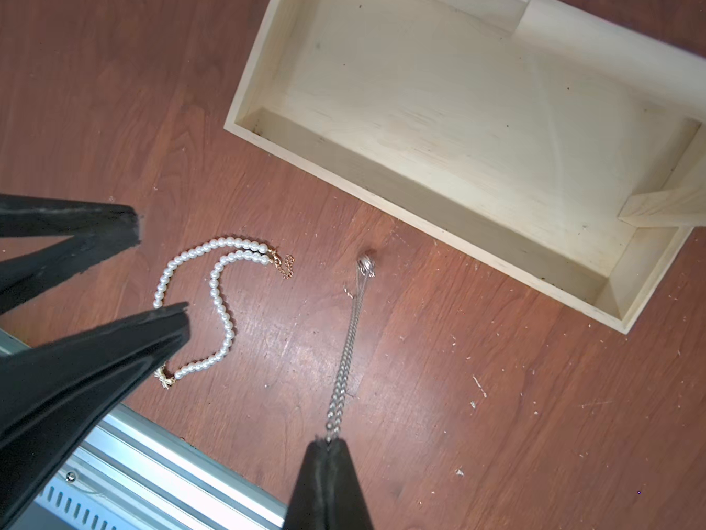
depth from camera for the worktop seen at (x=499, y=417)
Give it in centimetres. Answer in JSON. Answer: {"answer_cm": 29.6}
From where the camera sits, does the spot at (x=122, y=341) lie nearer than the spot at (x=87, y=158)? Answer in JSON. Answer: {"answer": true}
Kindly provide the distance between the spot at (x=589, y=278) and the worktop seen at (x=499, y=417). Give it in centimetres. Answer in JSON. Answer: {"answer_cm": 12.2}
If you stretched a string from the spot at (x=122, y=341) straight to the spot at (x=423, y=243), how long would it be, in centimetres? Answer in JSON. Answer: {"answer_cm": 22.2}
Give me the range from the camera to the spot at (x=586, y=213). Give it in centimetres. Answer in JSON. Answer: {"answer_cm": 26.8}
